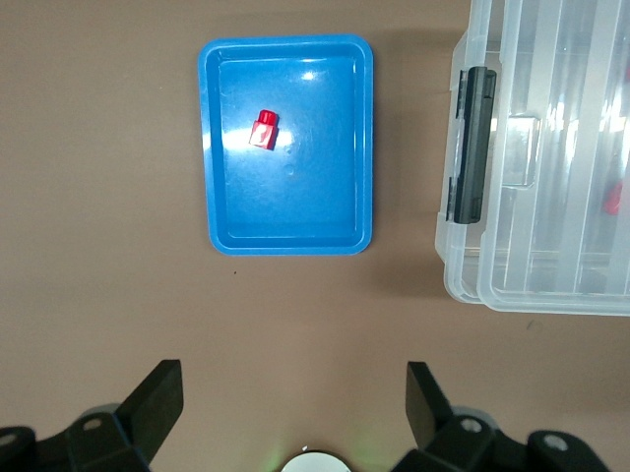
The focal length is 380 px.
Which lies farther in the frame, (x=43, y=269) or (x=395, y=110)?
(x=43, y=269)

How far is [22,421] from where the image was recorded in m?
0.734

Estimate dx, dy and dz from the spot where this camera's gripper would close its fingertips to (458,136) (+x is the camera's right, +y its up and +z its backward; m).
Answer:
(0.177, 0.186, -0.287)

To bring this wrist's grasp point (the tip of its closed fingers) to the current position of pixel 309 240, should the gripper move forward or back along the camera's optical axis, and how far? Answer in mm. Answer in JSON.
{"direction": "forward", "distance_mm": 473}

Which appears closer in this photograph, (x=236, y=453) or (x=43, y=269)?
(x=43, y=269)

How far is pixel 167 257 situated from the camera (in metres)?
0.661

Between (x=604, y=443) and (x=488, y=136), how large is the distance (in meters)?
0.640

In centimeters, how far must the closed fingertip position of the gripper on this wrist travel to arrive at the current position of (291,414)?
60.5

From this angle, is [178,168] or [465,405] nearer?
[178,168]

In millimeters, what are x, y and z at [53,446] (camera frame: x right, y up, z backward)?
(-72, -57, -104)

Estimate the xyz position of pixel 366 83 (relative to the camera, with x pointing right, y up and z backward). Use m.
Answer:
(0.073, 0.236, -0.570)

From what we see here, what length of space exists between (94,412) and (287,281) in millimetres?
550

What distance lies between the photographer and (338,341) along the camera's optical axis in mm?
676

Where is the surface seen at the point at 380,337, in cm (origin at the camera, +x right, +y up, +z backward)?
(11.0, -17.2, -67.2)

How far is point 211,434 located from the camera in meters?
0.723

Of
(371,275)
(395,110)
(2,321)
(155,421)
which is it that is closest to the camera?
(155,421)

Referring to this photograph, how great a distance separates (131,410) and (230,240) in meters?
0.534

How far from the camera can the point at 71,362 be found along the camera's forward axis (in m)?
0.706

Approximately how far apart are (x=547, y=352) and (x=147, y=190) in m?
0.747

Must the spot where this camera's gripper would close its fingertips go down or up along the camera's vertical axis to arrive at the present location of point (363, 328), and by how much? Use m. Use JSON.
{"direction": "down", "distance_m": 0.094}

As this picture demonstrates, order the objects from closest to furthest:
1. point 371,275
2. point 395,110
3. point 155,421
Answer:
point 155,421 → point 395,110 → point 371,275

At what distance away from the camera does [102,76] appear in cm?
60.9

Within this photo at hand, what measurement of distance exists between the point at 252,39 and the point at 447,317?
1.792 ft

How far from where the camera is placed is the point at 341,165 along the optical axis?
620mm

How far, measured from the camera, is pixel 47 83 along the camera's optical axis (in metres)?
0.615

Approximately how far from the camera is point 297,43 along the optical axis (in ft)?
1.835

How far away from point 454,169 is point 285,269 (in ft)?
1.066
